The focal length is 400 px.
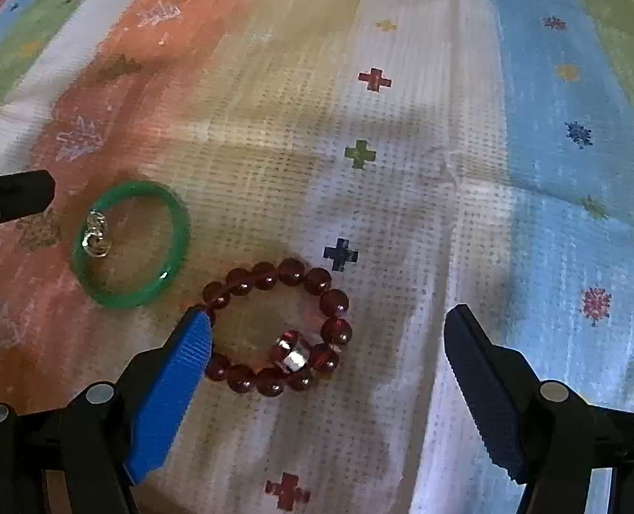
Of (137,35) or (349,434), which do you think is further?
(137,35)

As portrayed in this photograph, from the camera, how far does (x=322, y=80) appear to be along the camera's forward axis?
228 millimetres

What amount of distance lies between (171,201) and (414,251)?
13.2cm

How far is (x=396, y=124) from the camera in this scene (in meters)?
0.214

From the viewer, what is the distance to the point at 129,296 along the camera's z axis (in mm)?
190

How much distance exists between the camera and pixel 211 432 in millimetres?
168

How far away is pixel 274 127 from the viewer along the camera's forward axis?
21.8 centimetres

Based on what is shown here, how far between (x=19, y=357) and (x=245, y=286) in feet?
0.482

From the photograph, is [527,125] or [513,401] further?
[527,125]

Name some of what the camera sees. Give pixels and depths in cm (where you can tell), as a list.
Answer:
- bangle [135, 298]
- silver charm [290, 354]: 16.7 cm
- red bead bracelet [329, 298]

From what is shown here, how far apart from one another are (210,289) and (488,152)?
168mm

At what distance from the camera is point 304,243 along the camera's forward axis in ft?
0.637

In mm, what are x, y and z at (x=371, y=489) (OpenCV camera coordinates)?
(22, 103, 151)

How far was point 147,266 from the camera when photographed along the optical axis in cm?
19.7

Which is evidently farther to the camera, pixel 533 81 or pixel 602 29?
pixel 602 29

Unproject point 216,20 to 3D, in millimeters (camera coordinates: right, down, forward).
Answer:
(-80, -179, 259)

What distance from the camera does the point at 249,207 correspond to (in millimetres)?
202

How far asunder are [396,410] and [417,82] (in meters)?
0.189
